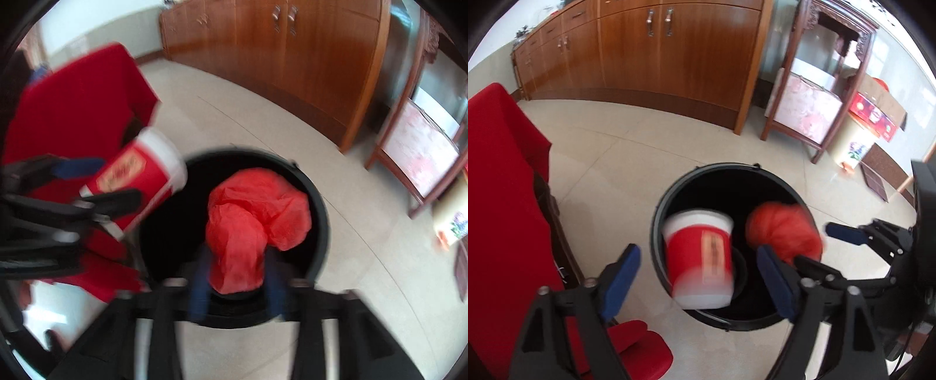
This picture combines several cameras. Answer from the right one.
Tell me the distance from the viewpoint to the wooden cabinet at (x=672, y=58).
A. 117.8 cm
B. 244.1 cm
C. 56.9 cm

C.

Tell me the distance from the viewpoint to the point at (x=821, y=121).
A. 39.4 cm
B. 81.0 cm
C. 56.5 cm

C.

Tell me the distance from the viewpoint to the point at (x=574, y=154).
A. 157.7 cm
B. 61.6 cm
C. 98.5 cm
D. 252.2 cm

B.

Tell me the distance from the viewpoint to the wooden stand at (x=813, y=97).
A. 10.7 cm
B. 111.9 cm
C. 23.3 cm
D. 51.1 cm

D.

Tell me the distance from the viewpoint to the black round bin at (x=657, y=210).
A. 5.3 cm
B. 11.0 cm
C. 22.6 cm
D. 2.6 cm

C.

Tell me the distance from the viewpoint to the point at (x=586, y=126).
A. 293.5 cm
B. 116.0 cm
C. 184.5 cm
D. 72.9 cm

D.

